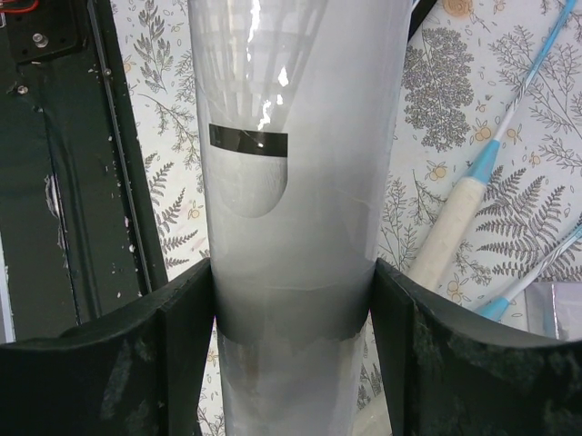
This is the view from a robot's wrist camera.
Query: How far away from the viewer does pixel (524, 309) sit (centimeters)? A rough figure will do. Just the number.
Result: 31
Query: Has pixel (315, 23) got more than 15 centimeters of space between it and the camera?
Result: no
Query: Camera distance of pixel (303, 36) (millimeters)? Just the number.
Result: 83
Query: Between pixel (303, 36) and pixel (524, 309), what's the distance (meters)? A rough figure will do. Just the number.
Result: 0.32
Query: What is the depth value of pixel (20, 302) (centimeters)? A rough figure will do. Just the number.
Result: 32
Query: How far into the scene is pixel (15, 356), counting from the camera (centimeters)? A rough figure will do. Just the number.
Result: 4
